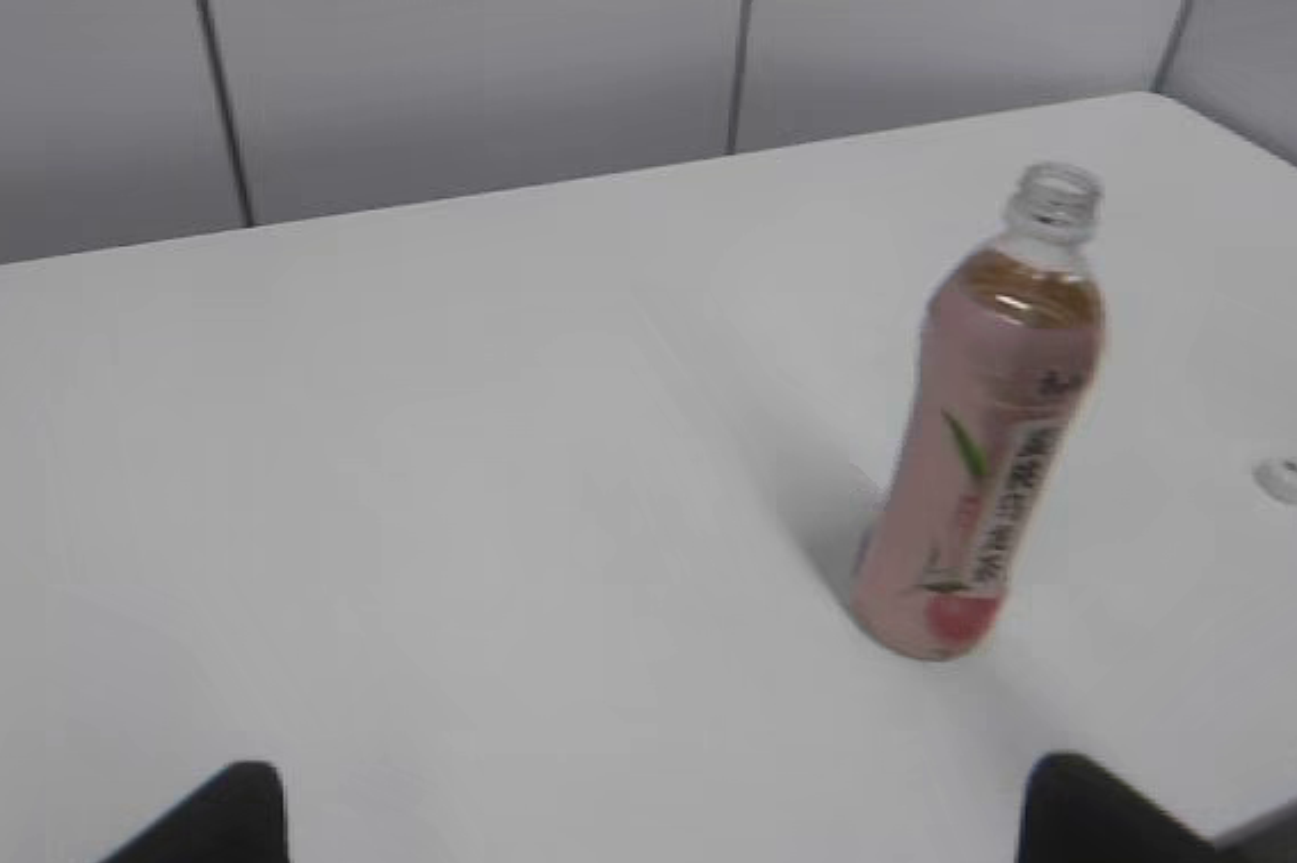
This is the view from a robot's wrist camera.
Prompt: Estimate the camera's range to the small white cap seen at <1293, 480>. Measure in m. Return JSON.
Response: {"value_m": 0.583}

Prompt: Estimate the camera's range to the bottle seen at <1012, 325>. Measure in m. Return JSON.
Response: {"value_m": 0.381}

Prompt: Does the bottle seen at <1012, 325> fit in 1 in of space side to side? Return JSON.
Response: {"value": false}

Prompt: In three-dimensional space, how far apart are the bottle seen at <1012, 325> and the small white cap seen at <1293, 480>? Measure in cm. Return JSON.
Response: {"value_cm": 29.7}

